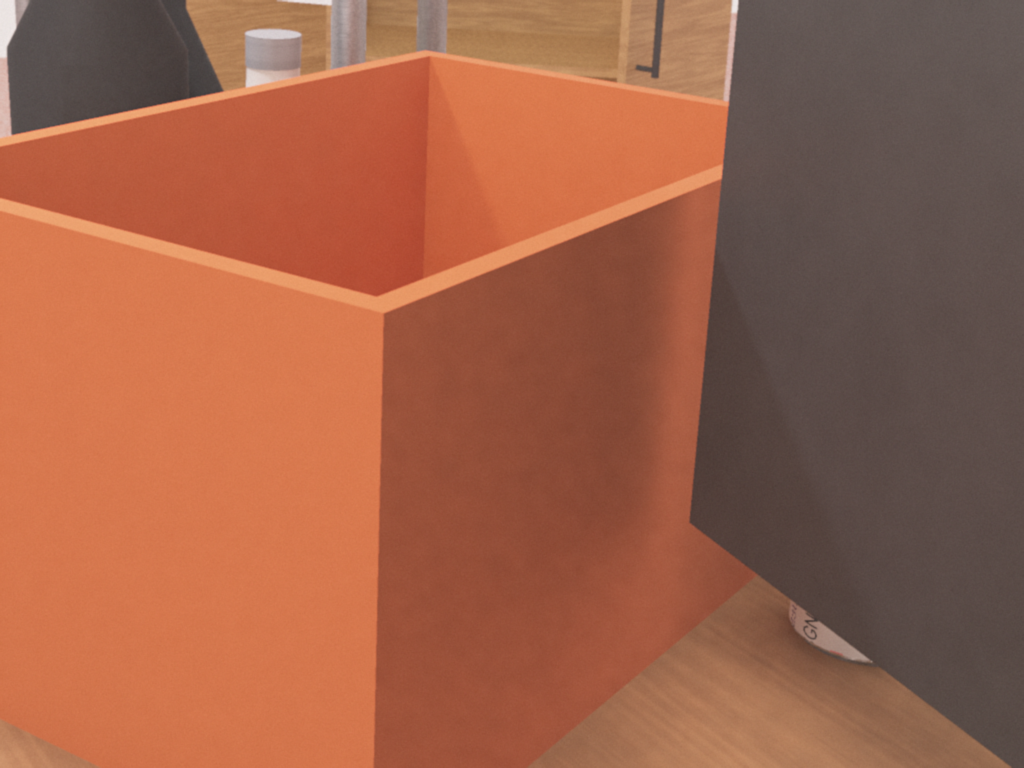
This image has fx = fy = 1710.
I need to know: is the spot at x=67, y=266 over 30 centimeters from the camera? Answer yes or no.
yes

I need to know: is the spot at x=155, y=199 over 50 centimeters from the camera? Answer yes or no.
yes

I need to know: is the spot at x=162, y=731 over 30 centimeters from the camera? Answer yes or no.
yes

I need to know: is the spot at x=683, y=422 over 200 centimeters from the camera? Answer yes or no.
no

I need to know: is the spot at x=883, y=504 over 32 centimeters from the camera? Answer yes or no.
yes

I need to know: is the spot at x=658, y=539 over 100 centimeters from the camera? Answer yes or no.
no

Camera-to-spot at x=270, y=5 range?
about 252.9 centimeters

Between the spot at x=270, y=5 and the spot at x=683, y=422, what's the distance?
about 192.8 centimeters

